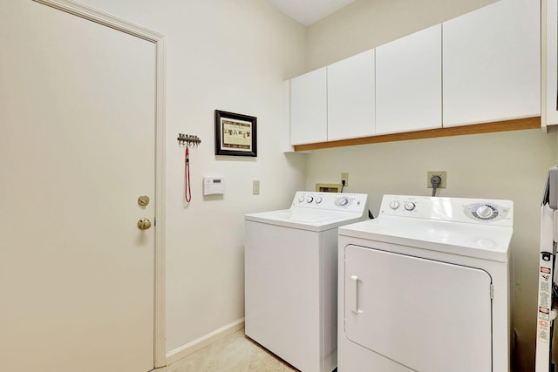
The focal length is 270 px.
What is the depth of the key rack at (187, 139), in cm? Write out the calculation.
Endpoints: (176, 138), (201, 141)
Actual size ≈ 16.3 cm
Size in the image = √((201 - 176)² + (141 - 138)²) = 25 px
Distance = focal length × actual size / size in the image = 270 × 16.3 / 25 = 176.0 cm
